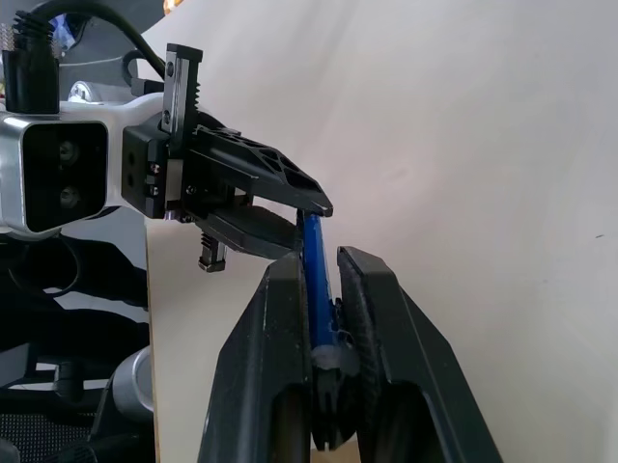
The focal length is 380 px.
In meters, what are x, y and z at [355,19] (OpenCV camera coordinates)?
(0.039, -0.162, 0.288)

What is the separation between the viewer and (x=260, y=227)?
0.163 m

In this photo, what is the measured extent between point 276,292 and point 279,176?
0.079 metres

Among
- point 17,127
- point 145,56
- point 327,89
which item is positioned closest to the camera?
point 17,127

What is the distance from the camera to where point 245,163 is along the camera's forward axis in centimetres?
15.3

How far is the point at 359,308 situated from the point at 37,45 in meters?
0.145

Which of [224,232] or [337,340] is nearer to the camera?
[337,340]

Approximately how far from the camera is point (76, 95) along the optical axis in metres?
0.214

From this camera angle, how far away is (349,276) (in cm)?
8.4

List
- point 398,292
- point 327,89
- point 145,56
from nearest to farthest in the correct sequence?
point 398,292, point 145,56, point 327,89

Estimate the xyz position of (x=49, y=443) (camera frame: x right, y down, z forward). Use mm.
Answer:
(-341, 283, 500)

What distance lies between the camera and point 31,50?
0.132 meters

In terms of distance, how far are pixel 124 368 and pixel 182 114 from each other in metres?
0.374

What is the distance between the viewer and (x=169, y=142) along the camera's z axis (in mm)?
161

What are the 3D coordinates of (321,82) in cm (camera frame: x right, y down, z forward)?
(1.2, -11.1, 28.2)

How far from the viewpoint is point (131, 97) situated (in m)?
0.218

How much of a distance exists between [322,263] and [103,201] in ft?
0.405

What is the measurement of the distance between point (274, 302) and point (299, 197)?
0.074 metres

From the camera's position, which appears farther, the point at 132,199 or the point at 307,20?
the point at 307,20

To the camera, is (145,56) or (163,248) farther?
(163,248)

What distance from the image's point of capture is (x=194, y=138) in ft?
0.549

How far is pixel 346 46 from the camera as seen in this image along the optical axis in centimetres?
28.3

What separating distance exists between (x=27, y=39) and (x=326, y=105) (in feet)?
0.594
